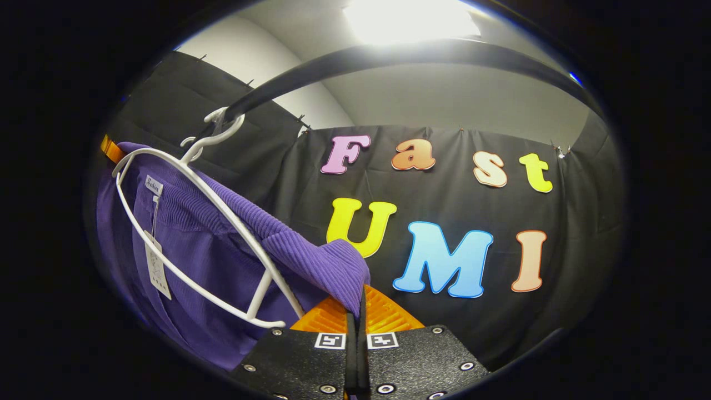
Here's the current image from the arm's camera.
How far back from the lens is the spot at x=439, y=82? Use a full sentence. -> The depth of the spot at x=439, y=82 is 146.0 cm.
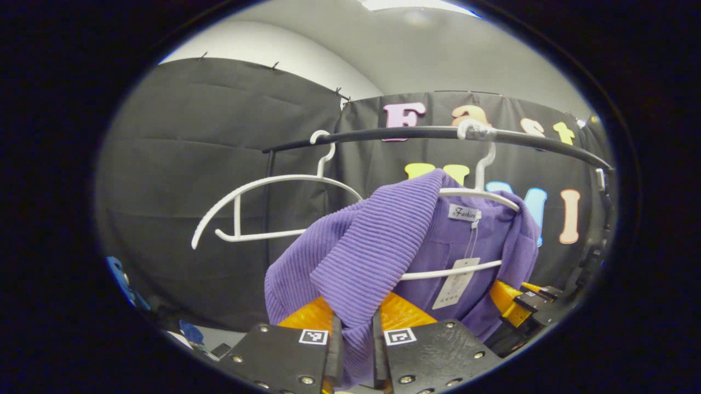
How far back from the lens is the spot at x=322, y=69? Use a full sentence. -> The depth of the spot at x=322, y=69 is 143.3 cm.
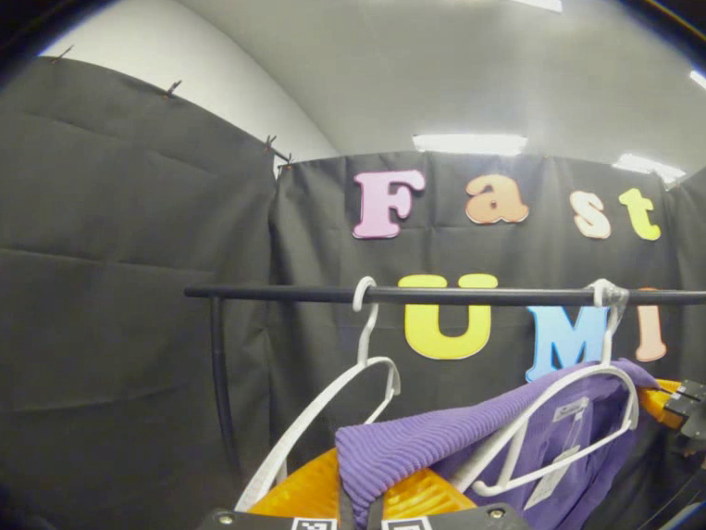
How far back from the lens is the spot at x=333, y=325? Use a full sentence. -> The depth of the spot at x=333, y=325 is 98.6 cm.
